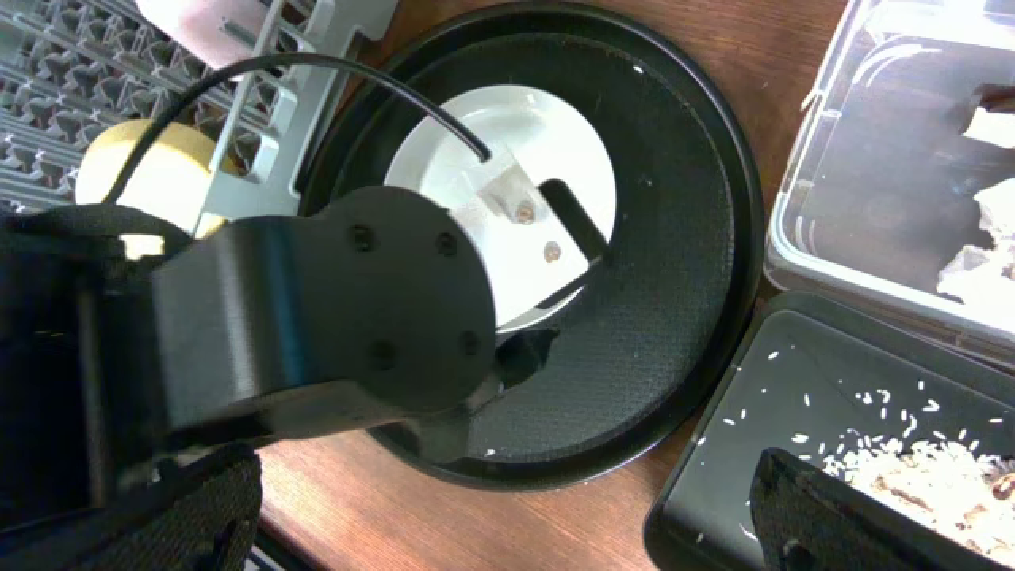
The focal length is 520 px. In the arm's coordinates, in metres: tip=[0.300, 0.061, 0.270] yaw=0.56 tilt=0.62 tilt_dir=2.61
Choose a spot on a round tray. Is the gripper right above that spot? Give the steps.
Round tray: at (651, 327)
Where the gripper would land: (630, 380)
Error right in the image ≈ 0.014 m
Error up in the image ≈ 0.036 m
Image right, in the arm's axes = (cos(yaw), sin(yaw)) = (cos(0.56), sin(0.56)) = (0.847, 0.531)
Image up, in the arm's axes = (-sin(yaw), cos(yaw)) = (-0.531, 0.847)
Move = error right * image right + error up * image up = 0.014 * (0.847, 0.531) + 0.036 * (-0.531, 0.847) = (-0.007, 0.038) m
Goal = tip + move = (0.300, 0.061) + (-0.007, 0.038) = (0.293, 0.099) m
Distance to move = sqrt((-0.007)^2 + 0.038^2) = 0.039 m
Lined up (within 0.02 m)? 0.039 >= 0.02, so no
